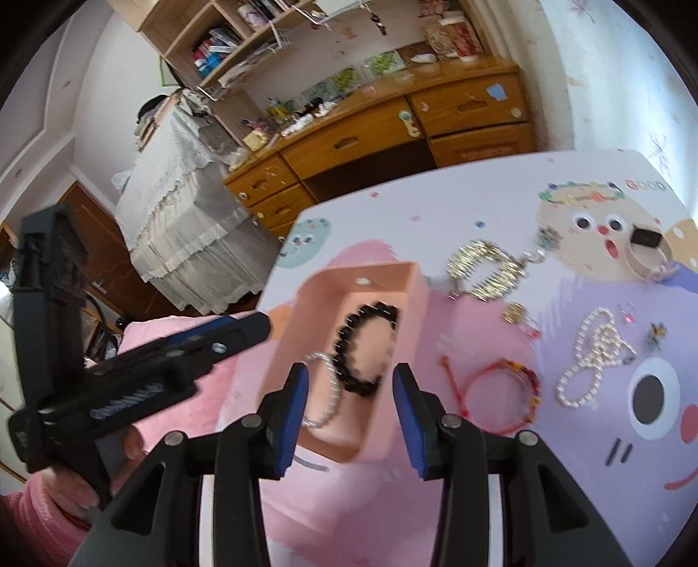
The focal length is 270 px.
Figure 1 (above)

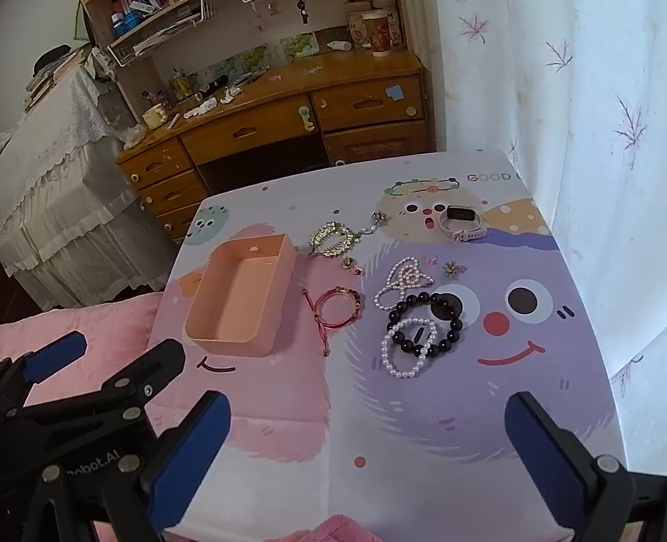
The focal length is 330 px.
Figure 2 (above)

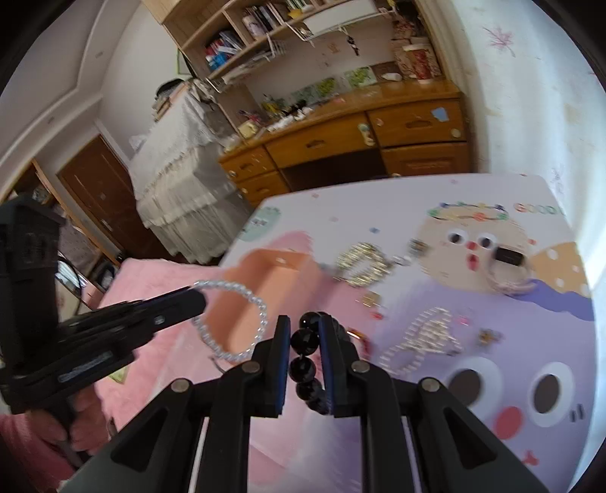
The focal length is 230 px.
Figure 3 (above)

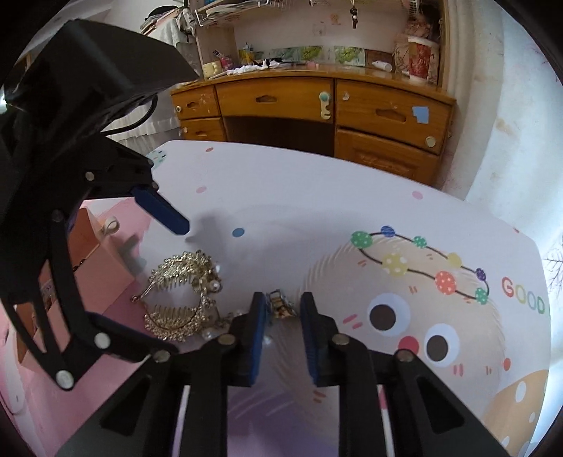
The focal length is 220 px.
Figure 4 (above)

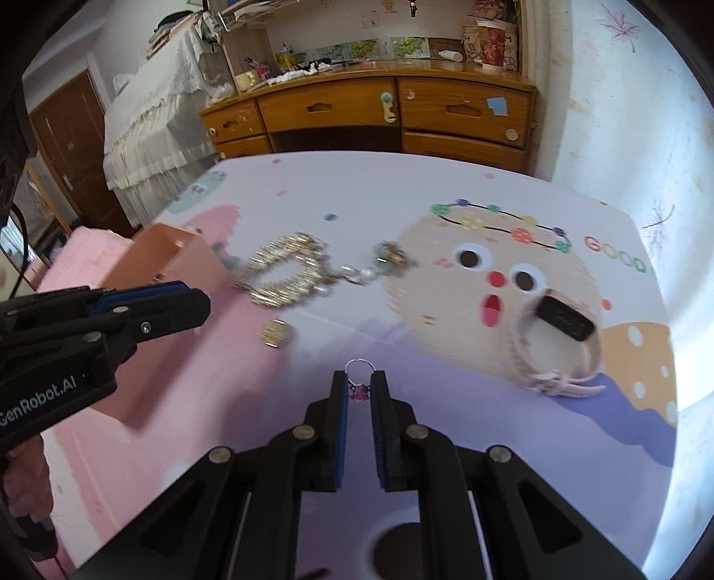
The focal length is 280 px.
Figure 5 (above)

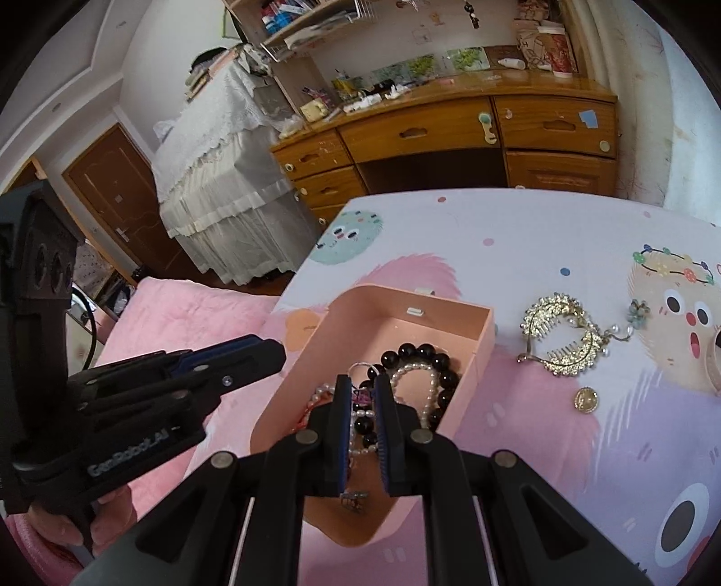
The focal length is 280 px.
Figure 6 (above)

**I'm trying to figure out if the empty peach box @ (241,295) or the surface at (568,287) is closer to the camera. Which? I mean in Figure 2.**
The surface at (568,287)

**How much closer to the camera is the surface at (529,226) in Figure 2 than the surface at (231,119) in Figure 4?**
0.365 metres

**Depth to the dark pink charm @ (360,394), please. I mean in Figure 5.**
0.129 metres

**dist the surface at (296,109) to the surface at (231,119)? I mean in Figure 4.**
0.342 metres

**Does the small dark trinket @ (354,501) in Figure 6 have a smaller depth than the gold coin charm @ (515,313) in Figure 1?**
Yep

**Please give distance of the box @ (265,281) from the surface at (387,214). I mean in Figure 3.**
0.231 metres

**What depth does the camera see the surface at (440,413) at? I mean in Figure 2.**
0.310 metres

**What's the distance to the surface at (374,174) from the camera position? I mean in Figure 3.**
0.881 metres

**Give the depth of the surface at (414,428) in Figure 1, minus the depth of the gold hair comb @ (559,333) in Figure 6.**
-0.099 metres

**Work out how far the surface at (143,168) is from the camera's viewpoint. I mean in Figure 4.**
0.139 metres

